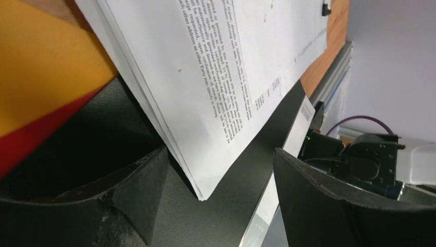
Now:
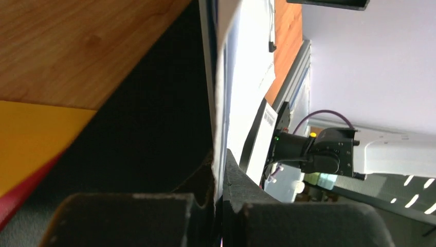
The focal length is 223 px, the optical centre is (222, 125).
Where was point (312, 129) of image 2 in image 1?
[342, 138]
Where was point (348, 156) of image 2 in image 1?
[391, 160]
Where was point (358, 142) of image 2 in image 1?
[403, 146]
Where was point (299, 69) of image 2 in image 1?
[338, 69]
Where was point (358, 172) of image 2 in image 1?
[402, 181]
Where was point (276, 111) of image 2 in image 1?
[313, 107]
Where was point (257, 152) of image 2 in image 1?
[290, 143]
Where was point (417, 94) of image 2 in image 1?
out of view
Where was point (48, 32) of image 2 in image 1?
out of view
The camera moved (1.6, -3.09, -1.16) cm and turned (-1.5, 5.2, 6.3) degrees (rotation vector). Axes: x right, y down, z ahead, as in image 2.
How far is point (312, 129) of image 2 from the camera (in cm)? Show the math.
In image 1: (342, 138)
Lens distortion: small
Corrected for the turn = (342, 138) rotated by (1.5, -5.2, -6.3) degrees = (317, 120)
Shift in y = 120 − 129 = -9 px, too small to triangulate
Depth by eye ≈ 75.1 cm
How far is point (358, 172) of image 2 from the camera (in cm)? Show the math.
In image 1: (402, 181)
Lens distortion: small
Corrected for the turn = (402, 181) rotated by (1.5, -5.2, -6.3) degrees = (374, 154)
Shift in y = 154 − 172 = -18 px
Pixels from centre = 154 − 125 = 29 px
Depth = (focal length × move down − pixels from centre × move ahead) / shift = (223 × (-3.09) − 29 × (-1.16)) / (-18) = (-689.07 − (-33.64)) / (-18) = -655.43 / (-18) = 36.4 cm
